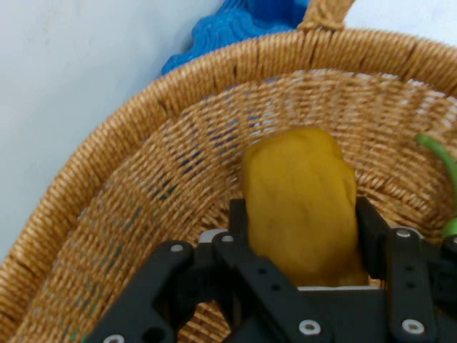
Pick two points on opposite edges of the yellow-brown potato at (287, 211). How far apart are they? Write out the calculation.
Actual size ≈ 4.3 cm
Endpoints: (248, 216), (355, 203)
Size in the image = √((355 − 248)² + (216 − 203)²) = 108 px
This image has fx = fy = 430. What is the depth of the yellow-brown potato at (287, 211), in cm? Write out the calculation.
Depth = focal length × actual size ÷ size in the image = 430 × 4.3 ÷ 108 = 17.1 cm
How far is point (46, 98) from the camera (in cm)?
32.3
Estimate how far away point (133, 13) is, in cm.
37.7
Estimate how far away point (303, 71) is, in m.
0.227
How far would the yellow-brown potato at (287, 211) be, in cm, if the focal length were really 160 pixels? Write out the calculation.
Depth = focal length × actual size ÷ size in the image = 160 × 4.3 ÷ 108 = 6.4 cm
